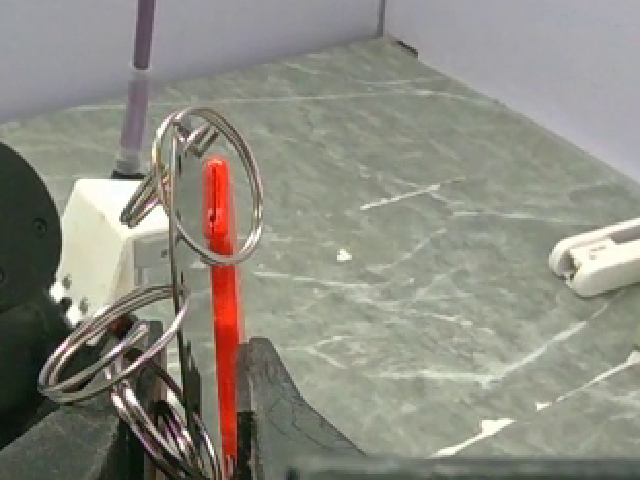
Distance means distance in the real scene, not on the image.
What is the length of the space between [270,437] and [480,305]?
49.1 cm

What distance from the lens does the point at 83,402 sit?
105 millimetres

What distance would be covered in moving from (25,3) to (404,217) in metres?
0.396

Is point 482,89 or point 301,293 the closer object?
point 301,293

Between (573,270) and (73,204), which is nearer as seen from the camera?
(73,204)

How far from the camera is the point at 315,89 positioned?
0.831 m

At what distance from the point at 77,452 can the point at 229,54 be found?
2.710 ft

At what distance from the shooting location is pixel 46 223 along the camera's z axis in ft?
0.855

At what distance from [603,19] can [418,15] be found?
244mm

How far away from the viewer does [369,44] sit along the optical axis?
0.935 meters

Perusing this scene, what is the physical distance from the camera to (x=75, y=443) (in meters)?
0.089

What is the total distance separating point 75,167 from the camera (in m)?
0.687

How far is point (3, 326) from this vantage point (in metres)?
0.311

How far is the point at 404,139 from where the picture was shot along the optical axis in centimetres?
75.8

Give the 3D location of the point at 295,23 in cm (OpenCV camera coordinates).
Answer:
(-2.9, -24.0, 90.6)

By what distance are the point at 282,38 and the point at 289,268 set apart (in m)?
0.401

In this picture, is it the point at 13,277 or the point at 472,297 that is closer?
the point at 13,277

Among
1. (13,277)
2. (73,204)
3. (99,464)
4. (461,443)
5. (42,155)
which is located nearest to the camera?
(99,464)

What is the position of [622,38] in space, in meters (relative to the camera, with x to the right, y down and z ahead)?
(0.254, -0.171, 0.712)

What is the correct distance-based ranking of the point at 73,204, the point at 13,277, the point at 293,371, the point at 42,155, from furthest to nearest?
the point at 42,155, the point at 293,371, the point at 73,204, the point at 13,277

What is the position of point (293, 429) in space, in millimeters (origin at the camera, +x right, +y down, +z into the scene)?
(-3, 22, 95)

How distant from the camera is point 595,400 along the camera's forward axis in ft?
1.656

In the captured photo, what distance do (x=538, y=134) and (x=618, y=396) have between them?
0.332m
